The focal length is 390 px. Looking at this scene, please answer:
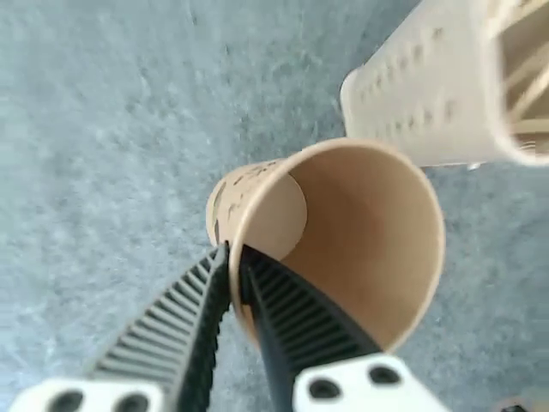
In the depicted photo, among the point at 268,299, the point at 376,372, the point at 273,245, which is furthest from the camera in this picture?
the point at 273,245

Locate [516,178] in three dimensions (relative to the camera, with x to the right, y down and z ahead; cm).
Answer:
(15.9, -2.0, 25.4)

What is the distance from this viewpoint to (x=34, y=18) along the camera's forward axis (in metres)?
0.25

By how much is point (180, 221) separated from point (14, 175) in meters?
0.12

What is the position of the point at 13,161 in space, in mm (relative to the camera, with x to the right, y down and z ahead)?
(-173, -31, 258)

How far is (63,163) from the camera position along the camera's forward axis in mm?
258

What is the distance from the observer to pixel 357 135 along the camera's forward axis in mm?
243

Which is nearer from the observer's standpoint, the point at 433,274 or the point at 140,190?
the point at 433,274

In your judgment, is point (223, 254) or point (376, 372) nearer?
point (376, 372)

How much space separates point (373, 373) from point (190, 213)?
19.9 cm

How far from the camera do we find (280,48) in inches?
9.80

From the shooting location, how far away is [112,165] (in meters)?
0.26

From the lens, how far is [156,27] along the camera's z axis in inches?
9.80

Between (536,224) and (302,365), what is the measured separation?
0.799 feet

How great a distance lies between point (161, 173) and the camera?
0.26 metres

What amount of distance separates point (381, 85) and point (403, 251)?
92 mm

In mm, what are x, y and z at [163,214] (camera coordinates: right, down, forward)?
(-74, 4, 260)

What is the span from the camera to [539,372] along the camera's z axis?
10.58 inches

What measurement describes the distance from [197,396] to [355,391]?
3.7cm

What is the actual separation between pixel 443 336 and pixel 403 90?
17.6 cm

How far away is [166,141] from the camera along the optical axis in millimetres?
256

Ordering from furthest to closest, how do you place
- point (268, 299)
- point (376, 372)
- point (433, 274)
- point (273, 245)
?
point (273, 245) > point (433, 274) > point (268, 299) > point (376, 372)

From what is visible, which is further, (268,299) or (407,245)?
(407,245)
